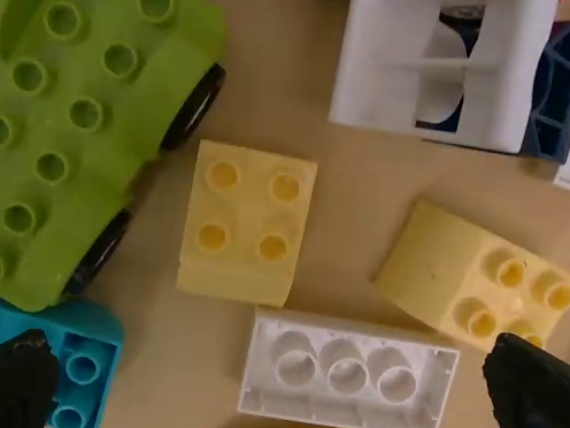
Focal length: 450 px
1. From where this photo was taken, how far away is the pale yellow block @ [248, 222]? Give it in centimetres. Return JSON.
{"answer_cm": 12.1}
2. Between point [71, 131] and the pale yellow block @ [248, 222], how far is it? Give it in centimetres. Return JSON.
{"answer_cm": 5.1}
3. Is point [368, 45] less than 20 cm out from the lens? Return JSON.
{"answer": true}
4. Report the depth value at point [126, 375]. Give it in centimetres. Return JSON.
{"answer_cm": 15.0}
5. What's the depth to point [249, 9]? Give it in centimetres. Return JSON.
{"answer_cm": 13.0}
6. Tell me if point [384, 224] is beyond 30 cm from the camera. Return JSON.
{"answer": false}
